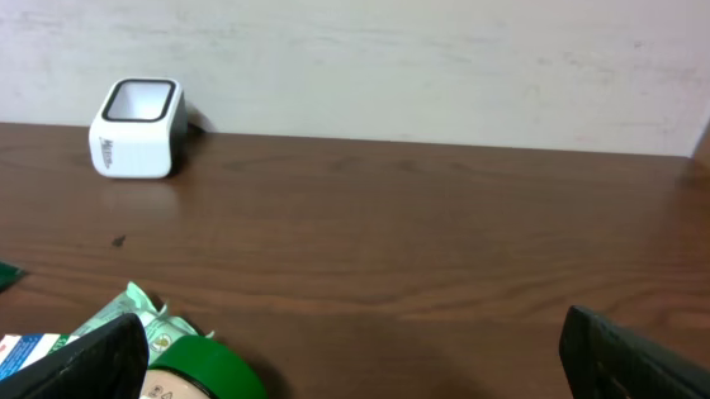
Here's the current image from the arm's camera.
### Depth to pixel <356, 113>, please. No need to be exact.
24 inches

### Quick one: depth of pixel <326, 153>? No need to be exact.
23 inches

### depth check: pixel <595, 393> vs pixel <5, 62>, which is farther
pixel <5, 62>

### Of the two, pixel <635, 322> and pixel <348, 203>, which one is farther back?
pixel <348, 203>

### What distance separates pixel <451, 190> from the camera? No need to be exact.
20 inches

